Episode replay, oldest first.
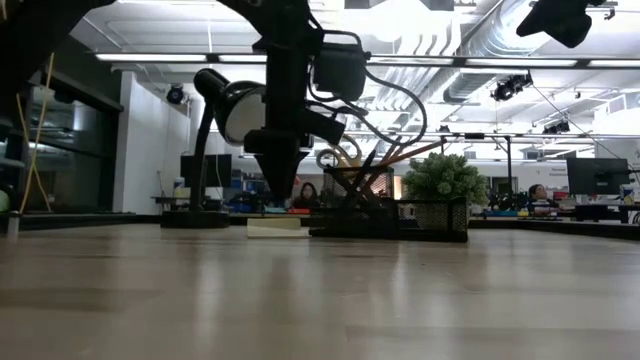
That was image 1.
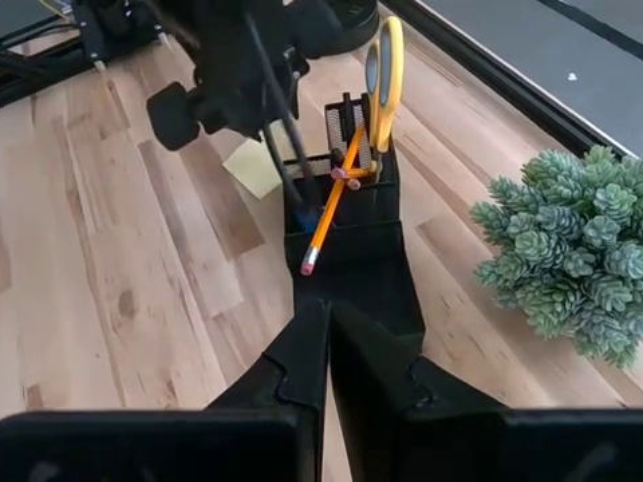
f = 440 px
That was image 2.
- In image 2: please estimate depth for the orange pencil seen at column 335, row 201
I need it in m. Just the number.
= 0.318
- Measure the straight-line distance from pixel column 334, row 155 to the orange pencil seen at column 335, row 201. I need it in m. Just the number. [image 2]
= 0.053
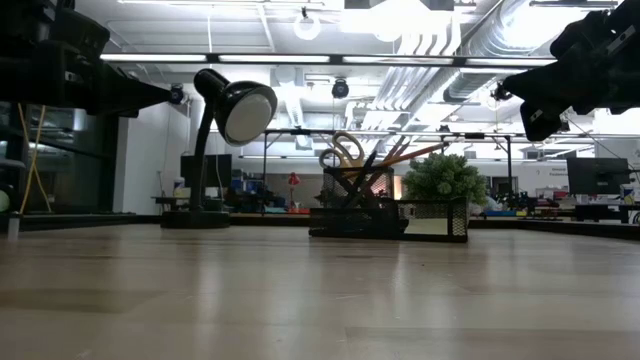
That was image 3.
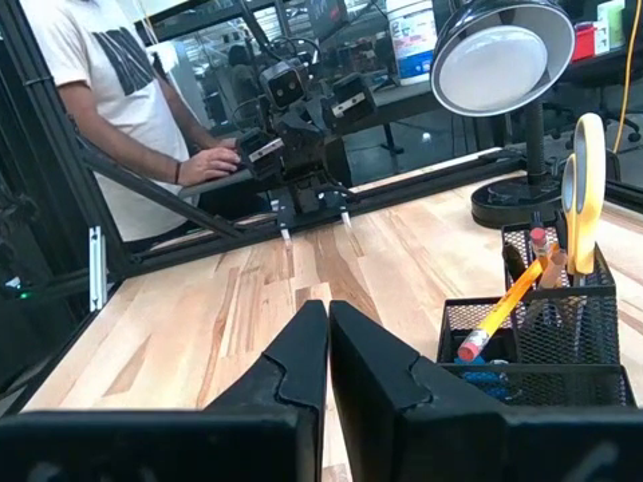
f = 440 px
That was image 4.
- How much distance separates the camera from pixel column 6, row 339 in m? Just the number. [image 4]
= 2.196
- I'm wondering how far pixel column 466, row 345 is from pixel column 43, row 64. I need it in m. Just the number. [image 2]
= 0.688
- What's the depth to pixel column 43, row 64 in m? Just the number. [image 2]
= 0.621
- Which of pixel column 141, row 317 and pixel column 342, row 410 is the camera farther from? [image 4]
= pixel column 141, row 317
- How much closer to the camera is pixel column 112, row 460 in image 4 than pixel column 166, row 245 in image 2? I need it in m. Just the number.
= 0.414
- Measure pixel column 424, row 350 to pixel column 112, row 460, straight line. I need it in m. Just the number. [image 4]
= 0.368
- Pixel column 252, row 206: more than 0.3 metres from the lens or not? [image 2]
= yes
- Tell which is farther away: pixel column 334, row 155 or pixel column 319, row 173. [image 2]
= pixel column 319, row 173
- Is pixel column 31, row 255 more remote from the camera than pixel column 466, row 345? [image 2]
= yes
